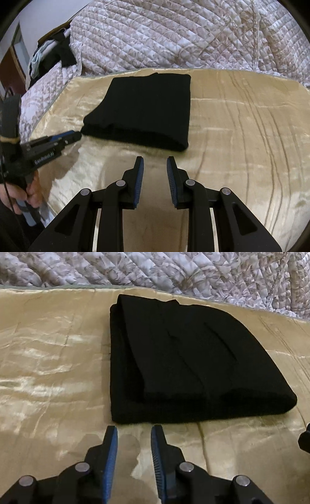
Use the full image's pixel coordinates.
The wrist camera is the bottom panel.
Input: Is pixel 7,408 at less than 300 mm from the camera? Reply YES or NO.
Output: YES
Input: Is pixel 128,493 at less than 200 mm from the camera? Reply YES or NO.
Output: YES
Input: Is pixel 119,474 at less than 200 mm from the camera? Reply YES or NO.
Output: YES
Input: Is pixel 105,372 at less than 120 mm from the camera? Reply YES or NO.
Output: NO
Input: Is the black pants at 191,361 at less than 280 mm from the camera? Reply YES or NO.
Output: YES
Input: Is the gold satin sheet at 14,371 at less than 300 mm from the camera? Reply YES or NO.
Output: YES
